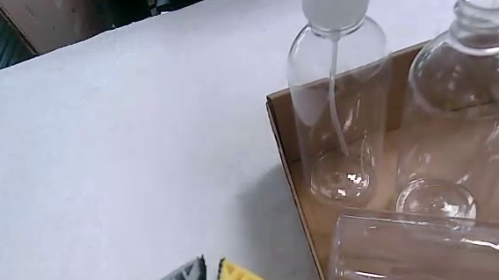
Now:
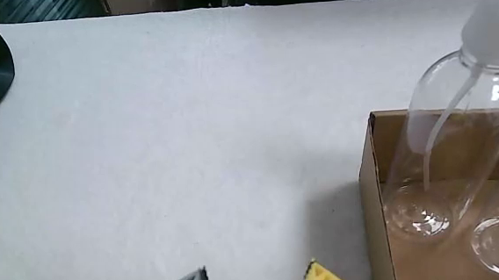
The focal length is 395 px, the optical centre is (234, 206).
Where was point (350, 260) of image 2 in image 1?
[290, 241]
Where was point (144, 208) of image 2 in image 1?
[85, 243]
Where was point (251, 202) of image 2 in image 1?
[188, 209]
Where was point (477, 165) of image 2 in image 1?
[365, 123]
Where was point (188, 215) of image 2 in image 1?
[129, 239]
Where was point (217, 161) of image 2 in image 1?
[148, 178]
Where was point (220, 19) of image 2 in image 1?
[128, 37]
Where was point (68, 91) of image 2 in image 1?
out of view
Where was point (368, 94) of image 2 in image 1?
[280, 75]
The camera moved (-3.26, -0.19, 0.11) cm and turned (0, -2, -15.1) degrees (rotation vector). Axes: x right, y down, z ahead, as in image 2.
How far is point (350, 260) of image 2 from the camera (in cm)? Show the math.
Same point in image 1: (290, 241)
Lens distortion: small
Without the rotation = (290, 241) rotated by (0, 2, 15.1) degrees = (293, 256)
Shift in x = 293 - 350 = -57 px
Pixels from centre = 293 - 234 = 59 px
Depth = (focal length · move right - pixels from centre · move ahead) / shift = (395 · (-3.26) - 59 · 0.11) / (-57) = (-1287.7 - 6.49) / (-57) = -1294.19 / (-57) = 22.7 cm
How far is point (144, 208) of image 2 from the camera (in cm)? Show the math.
Same point in image 1: (85, 243)
Lens distortion: small
Without the rotation = (85, 243) rotated by (0, 2, 15.1) degrees = (96, 205)
Shift in x = 96 - 144 = -48 px
Pixels from centre = 96 - 234 = -138 px
Depth = (focal length · move right - pixels from centre · move ahead) / shift = (395 · (-3.26) - (-138) · 0.11) / (-48) = (-1287.7 - (-15.18)) / (-48) = -1272.52 / (-48) = 26.5 cm
